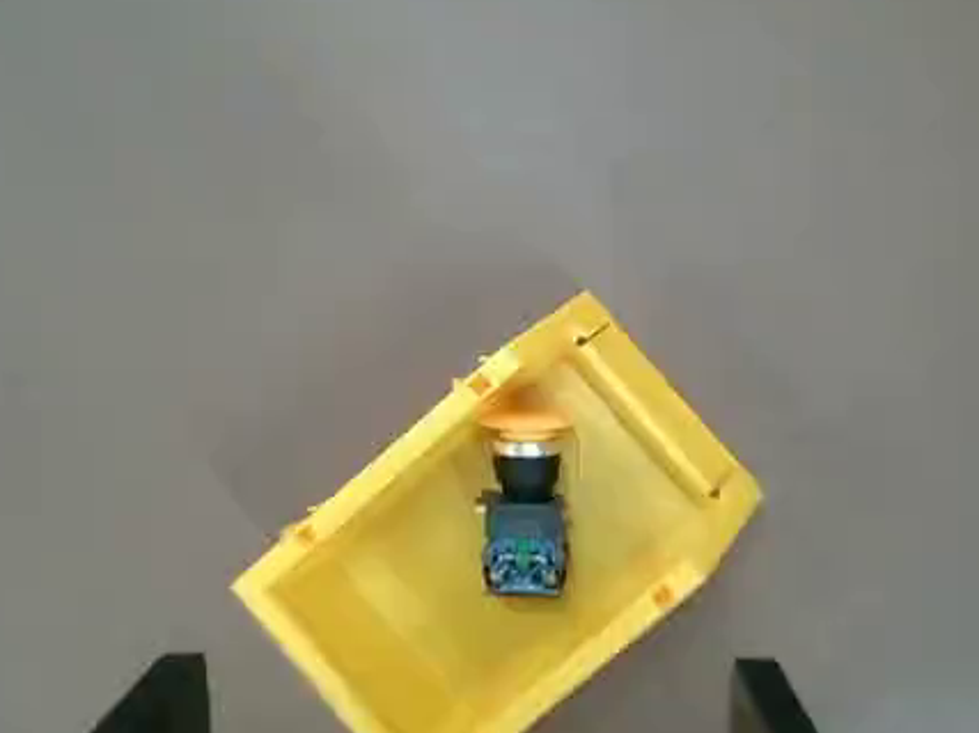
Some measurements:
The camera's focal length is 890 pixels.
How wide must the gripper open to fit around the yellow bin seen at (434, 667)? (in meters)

0.114 meters

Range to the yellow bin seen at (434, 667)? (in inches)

16.0 inches

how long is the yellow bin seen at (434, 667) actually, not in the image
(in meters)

0.184 meters

